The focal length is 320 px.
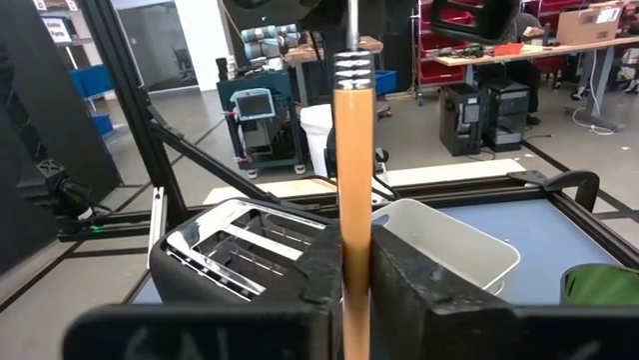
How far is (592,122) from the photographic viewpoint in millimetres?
2869

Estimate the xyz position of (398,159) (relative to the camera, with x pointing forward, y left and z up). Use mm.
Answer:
(2721, -662, 184)

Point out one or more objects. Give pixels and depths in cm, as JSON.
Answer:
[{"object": "orange handle", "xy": [351, 254], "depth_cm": 9.3}, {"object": "orange-handled spoon", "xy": [351, 171], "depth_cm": 8.5}]

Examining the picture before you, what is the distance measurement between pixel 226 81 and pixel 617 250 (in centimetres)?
256.1

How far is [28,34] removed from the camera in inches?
92.84

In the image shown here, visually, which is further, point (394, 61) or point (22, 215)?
point (394, 61)

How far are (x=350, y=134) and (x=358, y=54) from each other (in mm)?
20

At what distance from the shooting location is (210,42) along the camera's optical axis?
14.438ft

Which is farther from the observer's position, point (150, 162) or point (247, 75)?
point (247, 75)

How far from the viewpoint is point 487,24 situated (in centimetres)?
15.9

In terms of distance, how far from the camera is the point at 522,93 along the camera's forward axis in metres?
2.53

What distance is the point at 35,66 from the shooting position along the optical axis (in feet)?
7.78

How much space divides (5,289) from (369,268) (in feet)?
9.06

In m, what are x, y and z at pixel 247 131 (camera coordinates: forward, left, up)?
(2.803, 0.646, 0.434)

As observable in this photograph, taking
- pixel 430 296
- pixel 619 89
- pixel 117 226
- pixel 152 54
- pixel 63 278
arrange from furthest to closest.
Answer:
pixel 152 54
pixel 619 89
pixel 63 278
pixel 117 226
pixel 430 296

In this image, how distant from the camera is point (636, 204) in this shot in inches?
70.39

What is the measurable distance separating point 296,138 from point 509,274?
2398 millimetres

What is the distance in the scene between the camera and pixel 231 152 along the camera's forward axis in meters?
3.15
